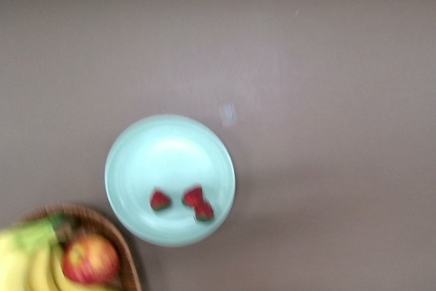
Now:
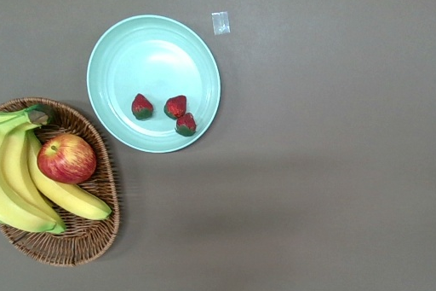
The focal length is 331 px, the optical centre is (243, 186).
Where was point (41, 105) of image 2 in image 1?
[62, 213]
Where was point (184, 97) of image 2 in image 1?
[199, 186]
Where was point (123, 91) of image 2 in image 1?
[141, 190]
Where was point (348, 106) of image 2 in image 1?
[358, 174]
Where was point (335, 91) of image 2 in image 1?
[343, 163]
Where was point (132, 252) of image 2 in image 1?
out of view
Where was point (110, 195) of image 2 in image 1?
[135, 289]
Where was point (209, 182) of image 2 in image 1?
[231, 263]
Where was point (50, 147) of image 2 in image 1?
[73, 252]
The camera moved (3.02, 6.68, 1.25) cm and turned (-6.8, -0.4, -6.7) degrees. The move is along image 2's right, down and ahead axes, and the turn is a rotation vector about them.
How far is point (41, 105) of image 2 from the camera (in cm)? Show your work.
Match in image 1: (62, 213)
Lens distortion: small
Without the rotation = (62, 213) rotated by (6.8, 0.4, 6.7) degrees = (65, 153)
Parallax in y = 153 - 105 = 48 px
Pixels from centre = 153 - 186 = -33 px
Depth = (focal length × move down - pixels from centre × move ahead) / parallax = (331 × 6.68 - (-33) × 1.25) / 48 = (2211.08 - (-41.25)) / 48 = 2252.33 / 48 = 46.9 cm
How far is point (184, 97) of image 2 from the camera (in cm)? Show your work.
Match in image 1: (199, 186)
Lens distortion: small
Without the rotation = (199, 186) rotated by (6.8, 0.4, 6.7) degrees = (204, 142)
Parallax in y = 142 - 97 = 45 px
Pixels from centre = 142 - 186 = -44 px
Depth = (focal length × move down - pixels from centre × move ahead) / parallax = (331 × 6.68 - (-44) × 1.25) / 45 = (2211.08 - (-55)) / 45 = 2266.08 / 45 = 50.4 cm
